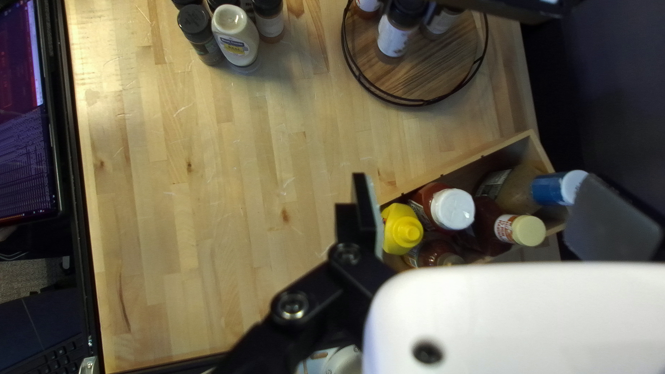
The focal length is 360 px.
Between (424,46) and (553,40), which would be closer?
(424,46)

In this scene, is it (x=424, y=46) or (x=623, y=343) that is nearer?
(x=623, y=343)

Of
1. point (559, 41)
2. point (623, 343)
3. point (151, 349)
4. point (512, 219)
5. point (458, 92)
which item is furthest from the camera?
point (559, 41)

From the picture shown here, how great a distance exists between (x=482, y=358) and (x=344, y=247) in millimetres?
57

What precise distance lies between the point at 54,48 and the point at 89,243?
1.019ft

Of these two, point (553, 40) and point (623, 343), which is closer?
point (623, 343)

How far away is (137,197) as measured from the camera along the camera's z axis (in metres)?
0.577

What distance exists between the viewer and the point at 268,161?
598 mm

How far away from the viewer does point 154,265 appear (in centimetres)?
57.3

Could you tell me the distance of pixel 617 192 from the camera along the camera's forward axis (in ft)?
0.435

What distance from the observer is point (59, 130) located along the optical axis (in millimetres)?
564

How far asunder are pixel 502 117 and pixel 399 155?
19.8cm

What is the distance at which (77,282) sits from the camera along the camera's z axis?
570 millimetres

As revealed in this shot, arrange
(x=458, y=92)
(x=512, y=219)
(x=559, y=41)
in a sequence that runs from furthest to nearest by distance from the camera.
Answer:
(x=559, y=41)
(x=458, y=92)
(x=512, y=219)

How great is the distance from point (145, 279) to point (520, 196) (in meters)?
0.560

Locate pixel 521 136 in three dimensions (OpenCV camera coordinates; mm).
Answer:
(272, -62, 504)

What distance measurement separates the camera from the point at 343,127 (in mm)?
612

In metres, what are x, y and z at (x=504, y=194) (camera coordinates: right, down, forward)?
(0.244, 0.018, 0.496)

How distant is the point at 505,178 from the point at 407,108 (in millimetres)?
197

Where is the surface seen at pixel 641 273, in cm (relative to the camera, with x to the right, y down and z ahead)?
(7.5, 2.2, 8.6)

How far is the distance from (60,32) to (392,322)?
0.708m

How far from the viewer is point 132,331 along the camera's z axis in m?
0.564

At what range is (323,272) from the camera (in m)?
0.116
